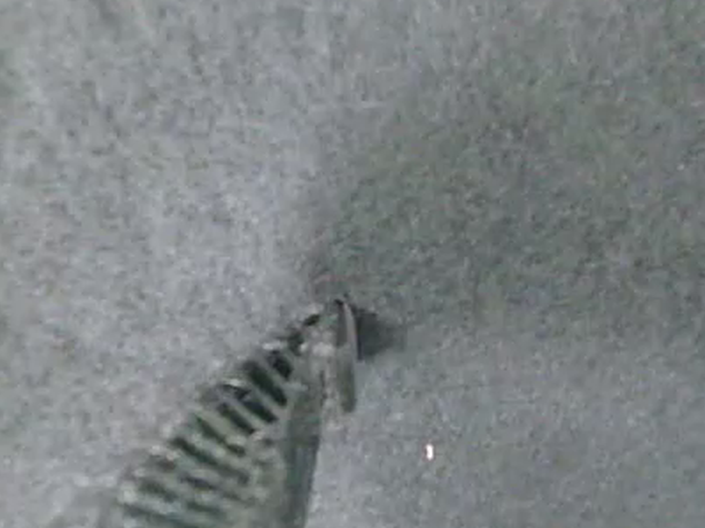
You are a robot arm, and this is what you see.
Q: What's the camera's distance to the point at (319, 289)?
[1] 11.9cm
[2] 1.4cm
[3] 5.8cm
[4] 2.8cm
A: [1]
Q: From the viewpoint of this shot, is the point at (119, 2) under 7.1cm away?
[1] No
[2] Yes
A: [1]
Q: For this image, determine the depth of the point at (590, 339).
[1] 12.1cm
[2] 22.8cm
A: [1]
Q: Depth-wise, how much farther is the point at (659, 481) than the point at (594, 197)?
[1] 0.6cm
[2] 4.0cm
[3] 2.1cm
[4] 1.1cm
A: [3]
Q: distance camera the point at (525, 135)
[1] 19.9cm
[2] 5.8cm
[3] 10.7cm
A: [3]
Q: Quick sanity check: the point at (399, 116) more than 6cm out from the camera?
[1] No
[2] Yes
A: [2]
